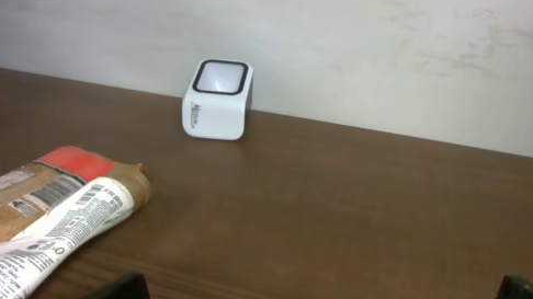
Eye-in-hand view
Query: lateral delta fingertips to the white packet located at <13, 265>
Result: left: 8.7 in
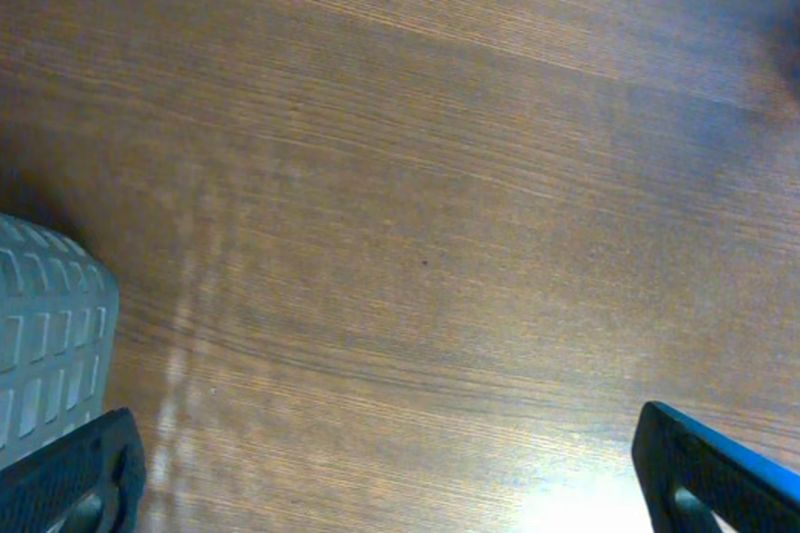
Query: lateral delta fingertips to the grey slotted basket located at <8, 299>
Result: left: 6.8 in
